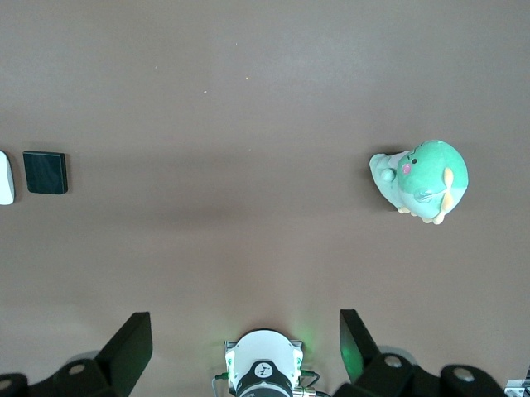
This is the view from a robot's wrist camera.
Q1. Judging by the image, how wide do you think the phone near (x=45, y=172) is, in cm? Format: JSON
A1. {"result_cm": 7.9}

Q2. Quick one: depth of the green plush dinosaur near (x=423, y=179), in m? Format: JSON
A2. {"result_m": 0.484}

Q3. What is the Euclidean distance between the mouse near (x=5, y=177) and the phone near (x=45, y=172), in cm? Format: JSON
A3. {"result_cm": 8.5}

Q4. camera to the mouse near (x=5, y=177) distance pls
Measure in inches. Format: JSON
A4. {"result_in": 25.0}

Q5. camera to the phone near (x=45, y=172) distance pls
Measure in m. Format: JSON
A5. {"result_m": 0.629}

